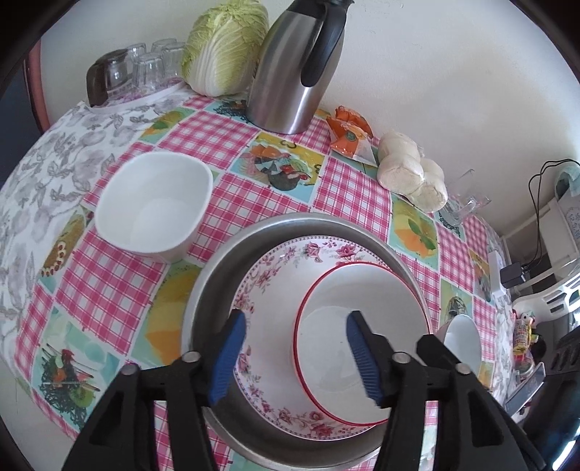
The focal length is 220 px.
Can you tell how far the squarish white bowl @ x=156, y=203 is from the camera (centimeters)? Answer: ~21.9 centimeters
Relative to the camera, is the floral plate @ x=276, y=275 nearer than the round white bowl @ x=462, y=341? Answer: Yes
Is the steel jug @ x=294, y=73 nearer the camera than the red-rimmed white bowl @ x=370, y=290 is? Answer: No
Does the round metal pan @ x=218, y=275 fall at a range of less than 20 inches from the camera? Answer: Yes
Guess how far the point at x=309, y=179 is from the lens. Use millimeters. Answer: ~308 millimeters
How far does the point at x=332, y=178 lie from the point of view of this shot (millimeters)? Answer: ~323 millimeters
